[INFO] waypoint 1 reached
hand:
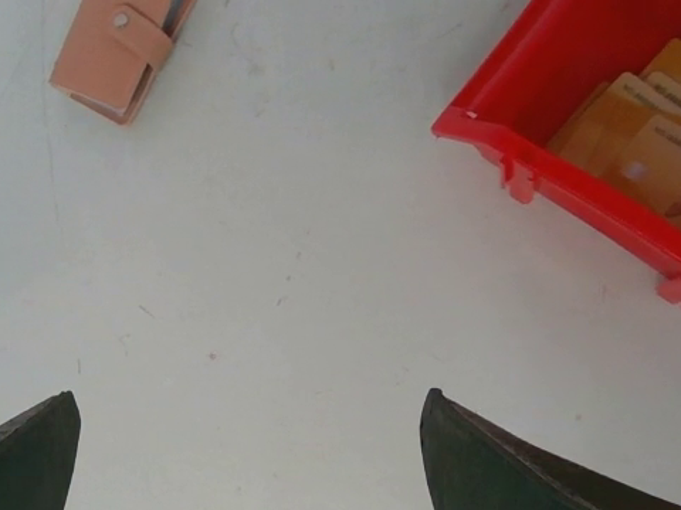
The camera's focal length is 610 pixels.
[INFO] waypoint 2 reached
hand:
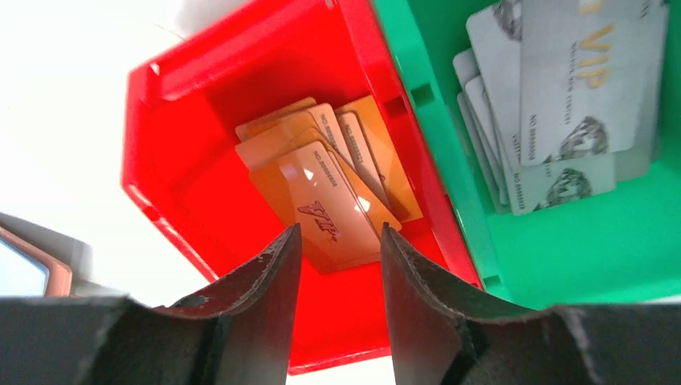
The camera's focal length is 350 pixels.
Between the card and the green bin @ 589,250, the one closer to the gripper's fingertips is the card.
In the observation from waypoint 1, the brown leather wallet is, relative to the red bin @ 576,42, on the left.
